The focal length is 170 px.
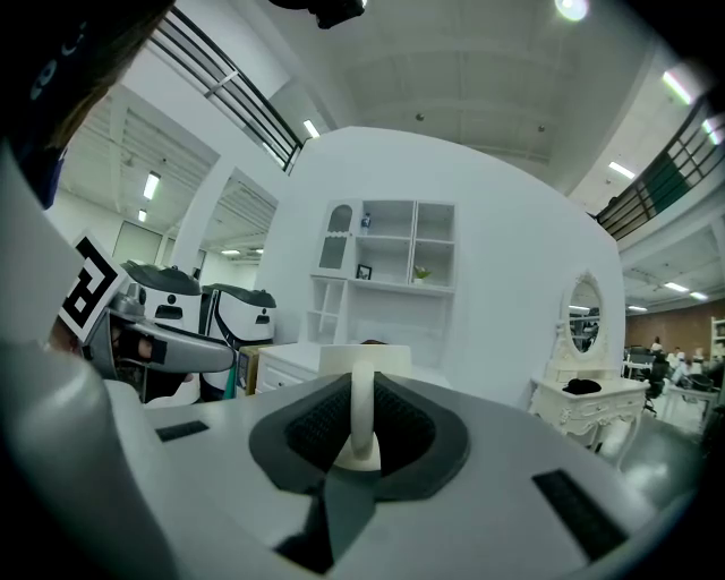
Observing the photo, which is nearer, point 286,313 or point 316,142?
point 286,313

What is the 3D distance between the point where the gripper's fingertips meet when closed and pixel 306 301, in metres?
1.161

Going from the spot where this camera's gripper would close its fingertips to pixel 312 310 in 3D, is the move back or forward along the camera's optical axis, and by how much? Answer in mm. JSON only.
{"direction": "forward", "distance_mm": 1084}

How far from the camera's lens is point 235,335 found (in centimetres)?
109.5

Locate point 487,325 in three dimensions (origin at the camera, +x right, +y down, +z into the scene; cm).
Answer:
(86.9, 26.5, 103.5)

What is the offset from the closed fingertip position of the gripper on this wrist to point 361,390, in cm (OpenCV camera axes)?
(0.6, 1.1, -0.9)

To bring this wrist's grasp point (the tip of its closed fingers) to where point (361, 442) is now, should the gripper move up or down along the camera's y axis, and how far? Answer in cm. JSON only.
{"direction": "down", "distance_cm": 4.6}

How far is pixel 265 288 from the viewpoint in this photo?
5.805 feet

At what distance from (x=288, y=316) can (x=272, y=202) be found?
1638 millimetres

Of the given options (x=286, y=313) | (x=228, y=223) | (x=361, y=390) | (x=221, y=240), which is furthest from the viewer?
(x=221, y=240)

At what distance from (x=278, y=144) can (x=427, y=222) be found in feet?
8.428

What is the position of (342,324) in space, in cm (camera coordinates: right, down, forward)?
(-14.5, 25.1, 115.1)

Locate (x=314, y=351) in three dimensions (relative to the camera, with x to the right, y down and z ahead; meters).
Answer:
(-0.311, 0.401, 1.017)

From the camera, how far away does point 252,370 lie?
884 mm

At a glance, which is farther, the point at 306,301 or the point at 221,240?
the point at 221,240

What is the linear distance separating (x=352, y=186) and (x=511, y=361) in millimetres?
2089

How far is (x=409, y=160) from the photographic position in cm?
150.5

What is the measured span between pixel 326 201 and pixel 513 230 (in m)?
1.789

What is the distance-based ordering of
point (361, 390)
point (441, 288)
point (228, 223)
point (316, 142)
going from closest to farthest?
point (361, 390) → point (441, 288) → point (316, 142) → point (228, 223)

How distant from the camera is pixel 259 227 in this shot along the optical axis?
309.9 centimetres

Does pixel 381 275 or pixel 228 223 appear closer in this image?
pixel 381 275

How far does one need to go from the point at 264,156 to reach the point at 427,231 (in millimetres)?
2198

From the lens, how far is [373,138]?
173.8cm

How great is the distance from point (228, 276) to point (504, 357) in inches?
266.91

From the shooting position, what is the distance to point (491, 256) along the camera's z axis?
110.9 cm

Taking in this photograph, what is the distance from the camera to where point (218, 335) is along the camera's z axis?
107.5cm

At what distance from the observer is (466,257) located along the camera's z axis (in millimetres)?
1167
